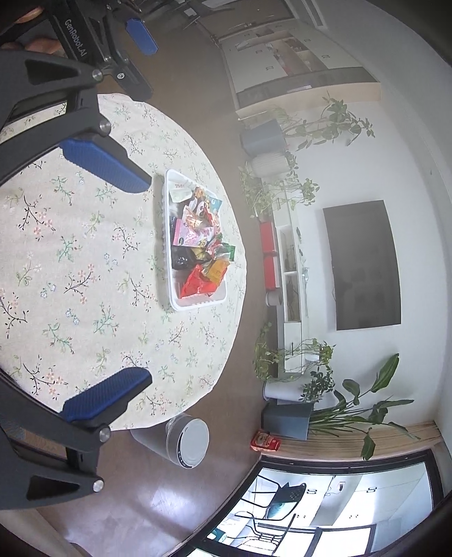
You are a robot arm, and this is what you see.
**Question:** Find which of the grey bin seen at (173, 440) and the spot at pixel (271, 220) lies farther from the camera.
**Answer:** The spot at pixel (271, 220)

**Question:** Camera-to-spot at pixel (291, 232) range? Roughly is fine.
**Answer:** About 2.1 m

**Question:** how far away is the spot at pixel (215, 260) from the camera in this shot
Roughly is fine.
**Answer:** About 0.4 m

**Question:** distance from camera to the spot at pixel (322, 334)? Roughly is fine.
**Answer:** About 2.1 m

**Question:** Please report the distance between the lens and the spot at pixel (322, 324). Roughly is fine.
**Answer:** About 2.1 m

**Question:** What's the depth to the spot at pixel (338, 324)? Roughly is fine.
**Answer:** About 2.0 m

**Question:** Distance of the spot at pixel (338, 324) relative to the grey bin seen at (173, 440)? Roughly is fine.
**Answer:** About 2.0 m

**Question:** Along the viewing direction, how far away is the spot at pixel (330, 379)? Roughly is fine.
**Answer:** About 1.9 m

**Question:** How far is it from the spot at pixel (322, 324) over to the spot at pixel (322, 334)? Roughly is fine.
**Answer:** About 0.1 m

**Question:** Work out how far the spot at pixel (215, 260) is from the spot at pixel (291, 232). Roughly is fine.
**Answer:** About 1.9 m

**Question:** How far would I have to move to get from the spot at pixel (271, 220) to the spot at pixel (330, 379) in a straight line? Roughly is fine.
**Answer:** About 1.9 m

